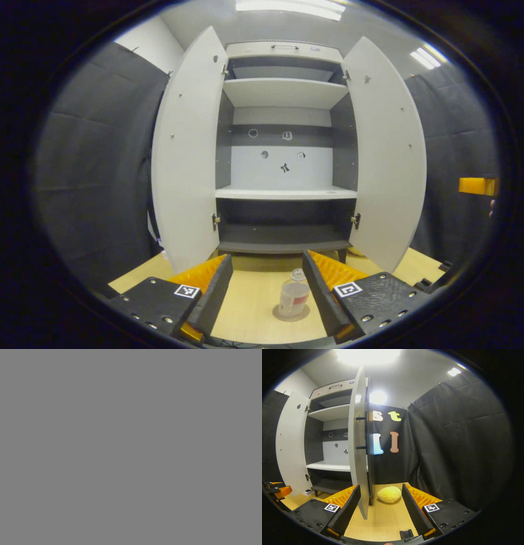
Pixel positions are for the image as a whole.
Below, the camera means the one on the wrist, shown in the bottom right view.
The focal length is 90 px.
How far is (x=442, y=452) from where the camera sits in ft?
2.793

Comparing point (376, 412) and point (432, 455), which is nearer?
point (432, 455)

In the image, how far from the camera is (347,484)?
0.560 meters

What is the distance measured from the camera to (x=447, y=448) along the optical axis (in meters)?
0.783

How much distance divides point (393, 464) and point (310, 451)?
961 millimetres

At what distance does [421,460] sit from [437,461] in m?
0.253

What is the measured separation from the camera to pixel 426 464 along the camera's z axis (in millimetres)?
1037

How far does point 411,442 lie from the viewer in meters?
1.261

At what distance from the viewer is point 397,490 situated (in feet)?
1.930

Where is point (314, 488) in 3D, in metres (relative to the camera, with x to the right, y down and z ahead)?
(-0.581, 0.363, 0.382)

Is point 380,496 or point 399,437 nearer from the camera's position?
point 380,496

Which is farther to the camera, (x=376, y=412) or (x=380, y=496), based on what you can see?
(x=376, y=412)

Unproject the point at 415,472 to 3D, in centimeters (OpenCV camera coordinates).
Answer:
(34.2, 41.7, 119.7)

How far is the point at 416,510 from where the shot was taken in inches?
2.88

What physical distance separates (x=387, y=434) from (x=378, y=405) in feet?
2.033

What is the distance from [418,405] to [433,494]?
139.1 centimetres

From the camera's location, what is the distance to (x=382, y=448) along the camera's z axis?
104.5 centimetres
